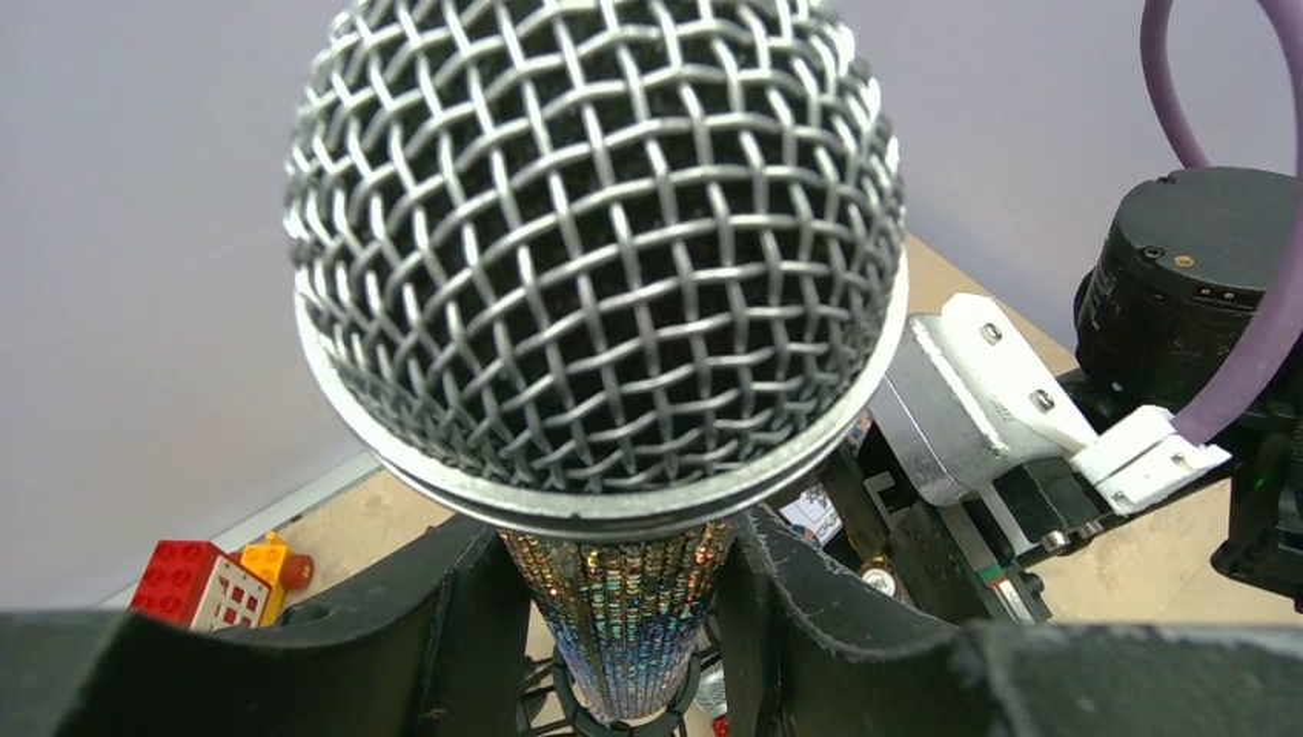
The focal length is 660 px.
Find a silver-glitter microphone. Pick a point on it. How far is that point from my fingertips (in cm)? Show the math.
Where the fingertips would meet: at (626, 482), depth ~ 14.8 cm
Silver-glitter microphone: at (595, 211), depth ~ 5.0 cm
Ahead = object depth - fingertip depth = 5.0 - 14.8 = -9.8 cm
Right of the fingertips ~ 0.3 cm
Down from the fingertips ~ -3.7 cm
Straight-line distance = sqrt(ahead**2 + right**2 + down**2) = sqrt((-9.8)**2 + 0.3**2 + (-3.7)**2) = 10.5 cm
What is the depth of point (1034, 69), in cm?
62.3
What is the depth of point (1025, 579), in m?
0.18
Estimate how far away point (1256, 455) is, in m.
0.20
